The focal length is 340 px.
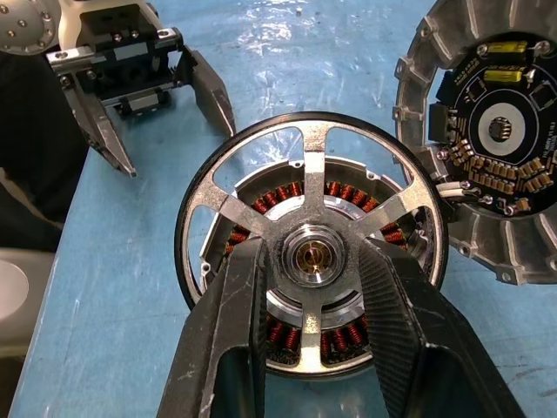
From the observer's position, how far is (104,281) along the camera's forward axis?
0.567 feet

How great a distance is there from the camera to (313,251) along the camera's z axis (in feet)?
0.34

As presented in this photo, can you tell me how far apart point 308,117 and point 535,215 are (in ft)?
0.23

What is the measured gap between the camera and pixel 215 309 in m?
0.07

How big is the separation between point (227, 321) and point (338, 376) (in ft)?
0.20

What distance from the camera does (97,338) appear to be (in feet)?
0.52

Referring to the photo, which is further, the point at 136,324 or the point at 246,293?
the point at 136,324

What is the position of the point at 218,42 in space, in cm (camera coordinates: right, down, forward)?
(-4.7, -14.1, 28.4)

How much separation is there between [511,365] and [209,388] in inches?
5.56

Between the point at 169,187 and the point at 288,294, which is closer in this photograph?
the point at 288,294

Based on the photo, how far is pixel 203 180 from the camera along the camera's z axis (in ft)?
0.34

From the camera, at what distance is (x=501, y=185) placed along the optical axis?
0.11 m

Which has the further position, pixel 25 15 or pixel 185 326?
pixel 25 15

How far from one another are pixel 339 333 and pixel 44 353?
139 mm

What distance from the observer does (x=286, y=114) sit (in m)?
0.10

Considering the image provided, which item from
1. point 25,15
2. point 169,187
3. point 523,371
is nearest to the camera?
point 523,371

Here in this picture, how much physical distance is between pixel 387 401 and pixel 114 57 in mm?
212

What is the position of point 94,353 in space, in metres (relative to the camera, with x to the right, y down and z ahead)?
(-0.083, 0.066, 0.155)

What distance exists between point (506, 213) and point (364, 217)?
0.04 meters

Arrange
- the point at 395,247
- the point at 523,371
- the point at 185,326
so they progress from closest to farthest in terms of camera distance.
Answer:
1. the point at 185,326
2. the point at 395,247
3. the point at 523,371

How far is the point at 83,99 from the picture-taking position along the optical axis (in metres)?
0.19

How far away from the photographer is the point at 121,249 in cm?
18.2

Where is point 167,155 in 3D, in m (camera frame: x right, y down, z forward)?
(-0.068, -0.035, 0.217)
